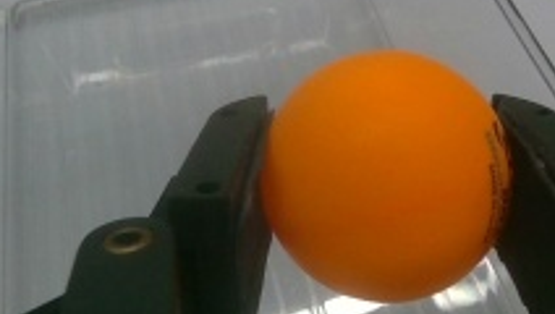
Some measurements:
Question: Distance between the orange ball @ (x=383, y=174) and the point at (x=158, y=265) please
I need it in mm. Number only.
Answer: 28

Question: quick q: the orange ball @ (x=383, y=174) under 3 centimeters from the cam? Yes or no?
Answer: no

